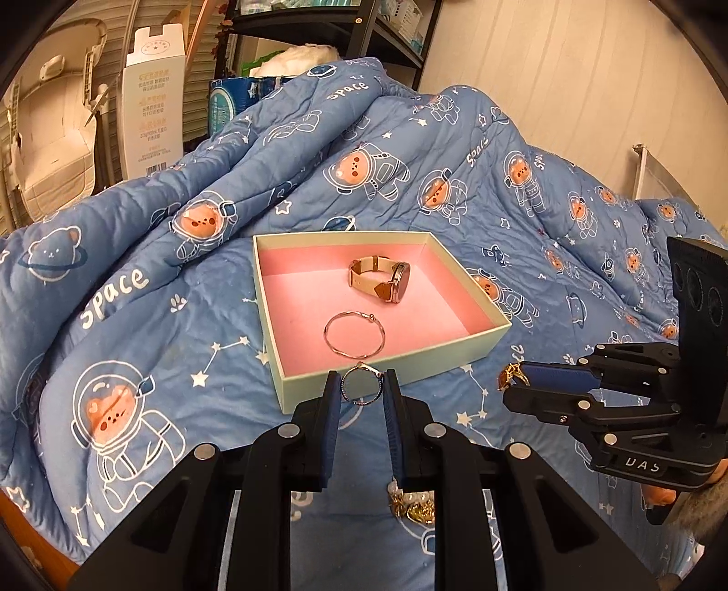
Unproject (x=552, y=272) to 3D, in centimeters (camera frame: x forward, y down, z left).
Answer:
(43.9, -6.4, -35.7)

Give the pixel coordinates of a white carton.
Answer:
(153, 100)

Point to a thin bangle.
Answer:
(354,335)

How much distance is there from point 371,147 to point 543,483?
374 millimetres

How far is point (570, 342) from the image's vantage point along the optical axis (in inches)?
11.92

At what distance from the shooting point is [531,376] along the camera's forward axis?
148 millimetres

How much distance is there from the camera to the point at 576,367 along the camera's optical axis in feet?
0.43

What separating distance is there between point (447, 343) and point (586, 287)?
49.7 centimetres

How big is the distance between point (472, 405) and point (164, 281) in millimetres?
289

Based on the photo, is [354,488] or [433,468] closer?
[433,468]

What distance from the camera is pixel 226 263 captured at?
0.843 ft

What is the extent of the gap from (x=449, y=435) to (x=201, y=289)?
0.24 meters

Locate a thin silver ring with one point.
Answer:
(361, 385)

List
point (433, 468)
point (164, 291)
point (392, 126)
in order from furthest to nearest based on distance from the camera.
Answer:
point (392, 126), point (164, 291), point (433, 468)

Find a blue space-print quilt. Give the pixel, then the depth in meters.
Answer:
(136, 295), 0.175 meters

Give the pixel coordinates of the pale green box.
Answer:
(425, 365)

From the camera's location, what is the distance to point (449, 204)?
0.41 meters

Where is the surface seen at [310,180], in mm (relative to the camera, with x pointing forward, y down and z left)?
(323, -158, 66)

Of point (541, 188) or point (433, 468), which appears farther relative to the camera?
point (541, 188)

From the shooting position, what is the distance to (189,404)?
0.496 feet

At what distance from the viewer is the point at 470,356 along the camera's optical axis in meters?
0.23

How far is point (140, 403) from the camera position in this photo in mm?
134

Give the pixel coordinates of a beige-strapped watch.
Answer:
(382, 279)
